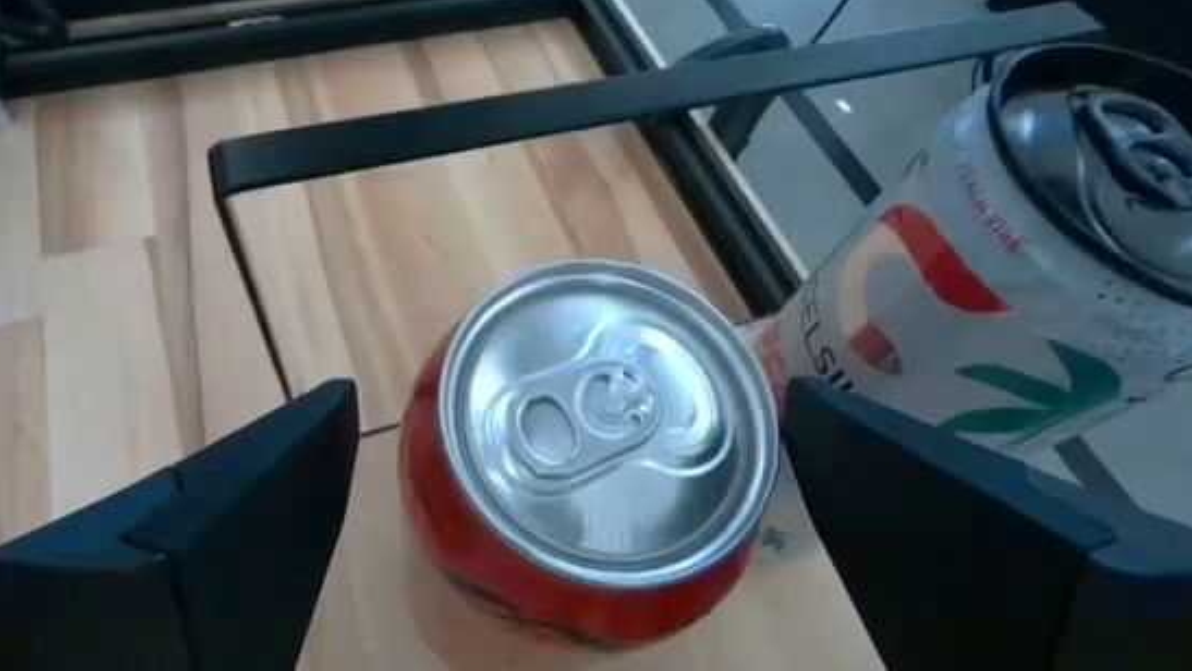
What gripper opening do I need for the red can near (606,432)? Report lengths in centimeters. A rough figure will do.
6 cm
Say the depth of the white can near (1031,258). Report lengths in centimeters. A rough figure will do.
10 cm
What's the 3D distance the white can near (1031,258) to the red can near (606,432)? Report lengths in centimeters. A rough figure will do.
7 cm
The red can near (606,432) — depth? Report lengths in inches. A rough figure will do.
4 in
